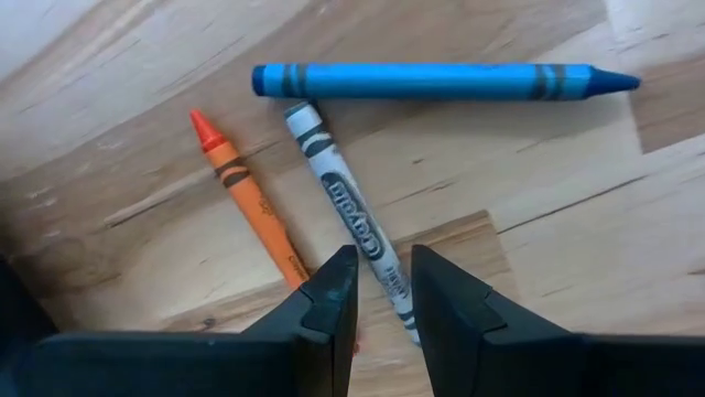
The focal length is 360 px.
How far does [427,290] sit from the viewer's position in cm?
8.3

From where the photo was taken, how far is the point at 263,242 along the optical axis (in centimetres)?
11.1

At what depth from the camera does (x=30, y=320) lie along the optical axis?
0.132m

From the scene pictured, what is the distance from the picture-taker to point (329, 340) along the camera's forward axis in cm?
5.5

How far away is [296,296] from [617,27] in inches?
3.65

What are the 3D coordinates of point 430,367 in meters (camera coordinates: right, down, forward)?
(0.018, 0.039, 0.084)

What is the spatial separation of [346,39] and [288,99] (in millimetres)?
23

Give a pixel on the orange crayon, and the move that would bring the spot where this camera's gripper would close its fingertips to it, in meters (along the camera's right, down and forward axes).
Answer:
(247,197), offset (-0.042, -0.020, -0.002)

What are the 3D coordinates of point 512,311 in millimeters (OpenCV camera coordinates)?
(29, 20, 65)

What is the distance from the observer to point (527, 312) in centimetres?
6.5

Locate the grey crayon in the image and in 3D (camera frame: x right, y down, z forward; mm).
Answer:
(350, 212), at (-1, 3, 102)

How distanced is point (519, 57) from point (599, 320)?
8.0cm

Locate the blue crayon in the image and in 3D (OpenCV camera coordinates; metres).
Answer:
(440, 81), at (0.020, -0.029, 0.085)

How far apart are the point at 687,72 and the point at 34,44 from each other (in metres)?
0.179

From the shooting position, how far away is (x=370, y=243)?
0.343 feet

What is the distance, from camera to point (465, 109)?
0.304ft

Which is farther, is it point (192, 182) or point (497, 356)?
point (192, 182)

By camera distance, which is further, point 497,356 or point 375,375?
point 375,375

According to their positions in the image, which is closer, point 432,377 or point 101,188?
point 432,377

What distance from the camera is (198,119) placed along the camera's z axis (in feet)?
0.340
